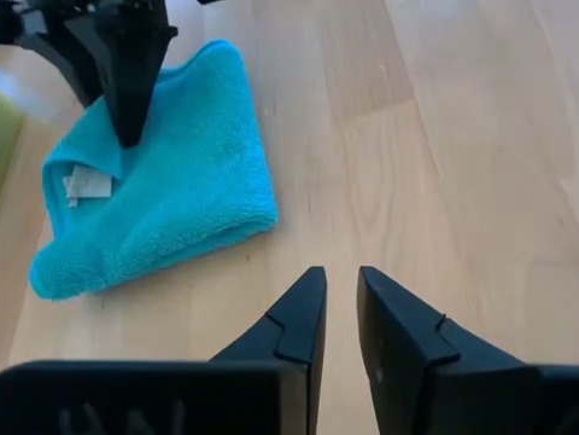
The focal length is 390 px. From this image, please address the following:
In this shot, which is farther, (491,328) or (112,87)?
(112,87)

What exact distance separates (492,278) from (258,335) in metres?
0.129

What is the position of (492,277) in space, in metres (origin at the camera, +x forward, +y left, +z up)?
(0.159, -0.085, -0.025)

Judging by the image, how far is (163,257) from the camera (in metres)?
0.220

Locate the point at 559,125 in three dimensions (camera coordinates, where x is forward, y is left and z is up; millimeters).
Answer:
(174, -125, 43)

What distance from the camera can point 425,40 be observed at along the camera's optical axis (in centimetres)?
22.8

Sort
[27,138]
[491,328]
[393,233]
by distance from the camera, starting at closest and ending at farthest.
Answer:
[491,328] → [393,233] → [27,138]

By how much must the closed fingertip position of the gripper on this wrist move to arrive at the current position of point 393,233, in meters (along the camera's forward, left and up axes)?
(0.076, -0.035, 0.013)

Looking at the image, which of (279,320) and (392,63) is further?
(392,63)

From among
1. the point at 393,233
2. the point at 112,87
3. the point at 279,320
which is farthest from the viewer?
the point at 112,87

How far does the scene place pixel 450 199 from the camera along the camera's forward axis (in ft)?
0.592

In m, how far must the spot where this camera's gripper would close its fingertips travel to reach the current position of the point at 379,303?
0.026

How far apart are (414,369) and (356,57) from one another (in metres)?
0.220

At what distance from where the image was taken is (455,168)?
0.186m

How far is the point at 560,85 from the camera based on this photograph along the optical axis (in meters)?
0.182

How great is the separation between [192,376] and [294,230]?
0.175m

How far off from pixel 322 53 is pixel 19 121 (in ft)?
1.023

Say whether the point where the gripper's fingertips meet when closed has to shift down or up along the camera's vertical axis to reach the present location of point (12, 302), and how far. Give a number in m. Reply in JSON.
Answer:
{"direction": "down", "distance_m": 0.040}

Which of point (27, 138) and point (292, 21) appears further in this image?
point (27, 138)

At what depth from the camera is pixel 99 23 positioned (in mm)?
219

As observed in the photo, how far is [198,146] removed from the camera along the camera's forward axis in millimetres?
241

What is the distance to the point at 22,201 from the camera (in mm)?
332

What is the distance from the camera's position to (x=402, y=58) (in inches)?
9.00

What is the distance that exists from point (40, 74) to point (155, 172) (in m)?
0.279

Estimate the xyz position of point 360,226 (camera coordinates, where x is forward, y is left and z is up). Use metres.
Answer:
(0.194, -0.035, -0.005)

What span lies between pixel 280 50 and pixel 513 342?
231 millimetres

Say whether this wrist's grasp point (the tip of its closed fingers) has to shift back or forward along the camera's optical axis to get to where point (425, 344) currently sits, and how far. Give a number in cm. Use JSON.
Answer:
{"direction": "back", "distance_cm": 4.6}
